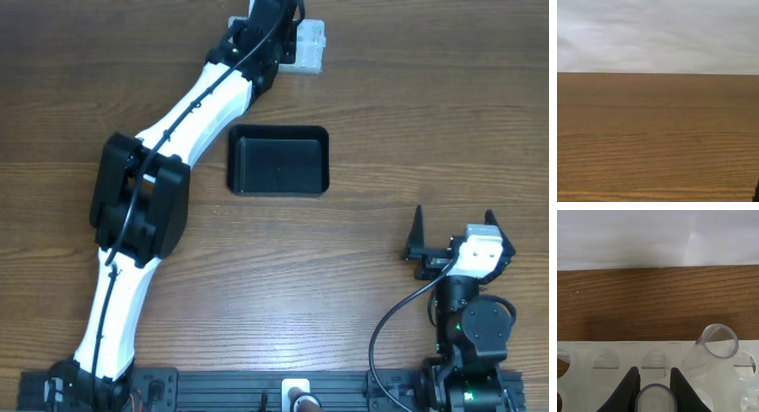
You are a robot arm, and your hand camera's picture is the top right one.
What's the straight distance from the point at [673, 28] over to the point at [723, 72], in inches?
7.4
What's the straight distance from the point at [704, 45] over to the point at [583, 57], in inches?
12.0
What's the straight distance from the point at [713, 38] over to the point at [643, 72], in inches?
7.7
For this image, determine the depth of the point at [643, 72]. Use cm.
63.6
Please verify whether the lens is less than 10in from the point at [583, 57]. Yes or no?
No
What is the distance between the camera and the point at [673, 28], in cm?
59.2
